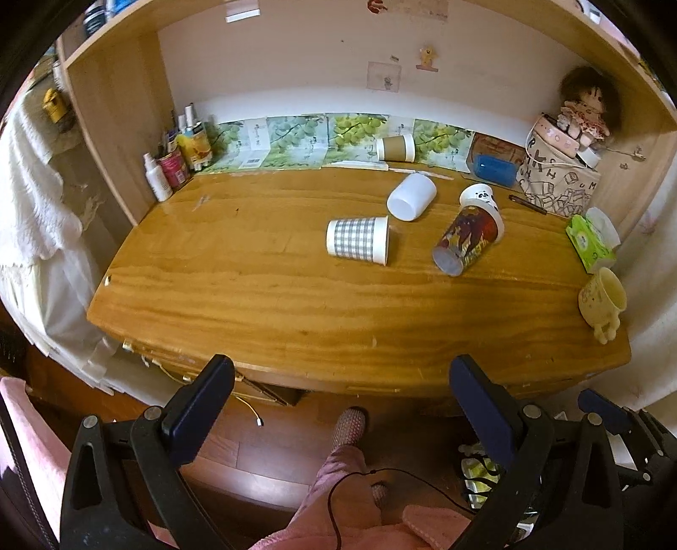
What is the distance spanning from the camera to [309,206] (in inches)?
18.50

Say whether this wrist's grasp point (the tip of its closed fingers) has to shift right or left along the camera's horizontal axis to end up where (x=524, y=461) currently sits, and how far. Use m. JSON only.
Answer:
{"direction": "right", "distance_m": 0.050}

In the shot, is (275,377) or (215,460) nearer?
(275,377)

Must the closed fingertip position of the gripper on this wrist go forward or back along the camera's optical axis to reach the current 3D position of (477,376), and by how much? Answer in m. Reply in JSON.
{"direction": "back", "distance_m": 0.046}

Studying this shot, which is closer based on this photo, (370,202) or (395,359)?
(395,359)

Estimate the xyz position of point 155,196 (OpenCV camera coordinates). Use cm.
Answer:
(-46.0, -21.4, 50.9)

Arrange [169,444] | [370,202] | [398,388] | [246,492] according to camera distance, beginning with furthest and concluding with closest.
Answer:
[246,492], [370,202], [398,388], [169,444]

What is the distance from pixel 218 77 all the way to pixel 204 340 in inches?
23.42

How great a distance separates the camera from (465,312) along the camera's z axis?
33.9 centimetres

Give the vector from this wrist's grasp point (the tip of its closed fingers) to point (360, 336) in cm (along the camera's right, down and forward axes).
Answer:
(2.7, 3.5, 19.4)

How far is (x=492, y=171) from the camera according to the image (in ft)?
1.64

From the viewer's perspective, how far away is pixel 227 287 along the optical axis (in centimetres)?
36.9

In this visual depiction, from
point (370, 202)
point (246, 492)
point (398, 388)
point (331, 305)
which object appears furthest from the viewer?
point (246, 492)

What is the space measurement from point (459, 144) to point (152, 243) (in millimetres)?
745

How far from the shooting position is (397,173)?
1.751 feet

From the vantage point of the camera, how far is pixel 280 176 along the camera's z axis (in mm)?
533

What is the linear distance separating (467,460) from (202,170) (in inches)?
50.63

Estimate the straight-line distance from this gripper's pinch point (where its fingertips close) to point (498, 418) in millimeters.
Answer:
85

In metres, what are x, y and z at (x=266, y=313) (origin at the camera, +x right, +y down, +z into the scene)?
(-0.099, 0.043, 0.345)

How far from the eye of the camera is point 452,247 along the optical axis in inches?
13.25

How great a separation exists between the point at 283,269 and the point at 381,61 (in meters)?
0.48

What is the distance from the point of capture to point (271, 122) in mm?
546

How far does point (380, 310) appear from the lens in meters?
0.35

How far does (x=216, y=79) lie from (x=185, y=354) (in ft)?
2.01

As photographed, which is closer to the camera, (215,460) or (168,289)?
(168,289)

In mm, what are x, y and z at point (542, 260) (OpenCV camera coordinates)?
(399, -42, 395)

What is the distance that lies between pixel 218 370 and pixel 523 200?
666 mm
